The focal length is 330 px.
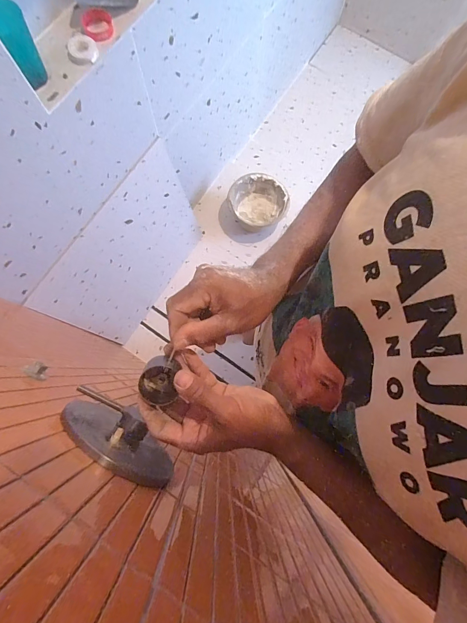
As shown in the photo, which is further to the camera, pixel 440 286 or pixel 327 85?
pixel 327 85

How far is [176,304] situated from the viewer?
315 mm

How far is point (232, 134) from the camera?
1.39 metres

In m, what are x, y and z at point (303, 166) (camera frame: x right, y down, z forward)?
(0.352, -0.730, 1.612)

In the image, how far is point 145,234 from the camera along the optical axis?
1096mm

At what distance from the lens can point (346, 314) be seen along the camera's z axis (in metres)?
0.27

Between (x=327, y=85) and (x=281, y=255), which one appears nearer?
(x=281, y=255)

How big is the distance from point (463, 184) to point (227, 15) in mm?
1014

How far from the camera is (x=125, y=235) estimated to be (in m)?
1.01

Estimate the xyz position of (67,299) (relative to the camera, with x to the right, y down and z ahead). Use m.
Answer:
(-0.478, -0.038, 0.946)

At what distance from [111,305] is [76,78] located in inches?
27.03

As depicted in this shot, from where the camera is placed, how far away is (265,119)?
1616mm

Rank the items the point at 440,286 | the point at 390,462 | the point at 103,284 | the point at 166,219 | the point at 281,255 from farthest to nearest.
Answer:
1. the point at 166,219
2. the point at 103,284
3. the point at 281,255
4. the point at 390,462
5. the point at 440,286

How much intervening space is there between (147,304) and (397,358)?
4.079 ft

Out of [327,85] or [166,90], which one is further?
[327,85]

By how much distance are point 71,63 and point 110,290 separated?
63.8 centimetres

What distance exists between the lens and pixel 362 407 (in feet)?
0.84

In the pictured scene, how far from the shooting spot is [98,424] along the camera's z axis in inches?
16.17

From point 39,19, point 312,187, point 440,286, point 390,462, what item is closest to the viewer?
point 440,286

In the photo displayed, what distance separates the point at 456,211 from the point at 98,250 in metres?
0.93

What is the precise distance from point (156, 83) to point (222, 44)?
0.967 feet

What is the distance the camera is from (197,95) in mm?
975

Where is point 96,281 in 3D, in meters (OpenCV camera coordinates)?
(-0.420, -0.095, 1.001)
